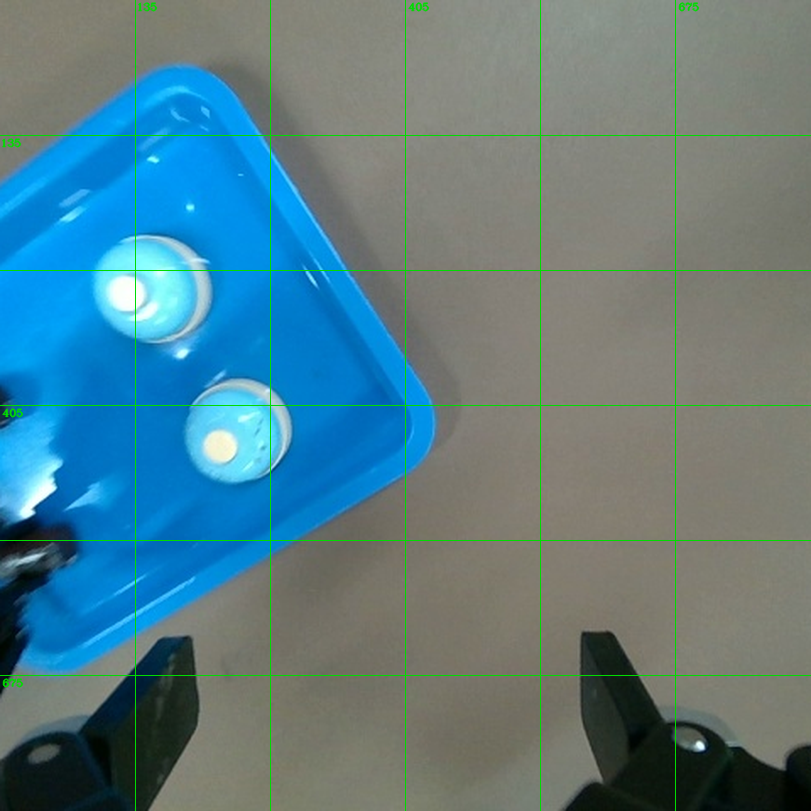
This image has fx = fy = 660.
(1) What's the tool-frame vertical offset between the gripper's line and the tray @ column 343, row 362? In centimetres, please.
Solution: 6 cm up
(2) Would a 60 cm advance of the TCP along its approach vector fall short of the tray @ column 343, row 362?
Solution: no
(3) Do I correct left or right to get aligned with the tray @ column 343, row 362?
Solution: left
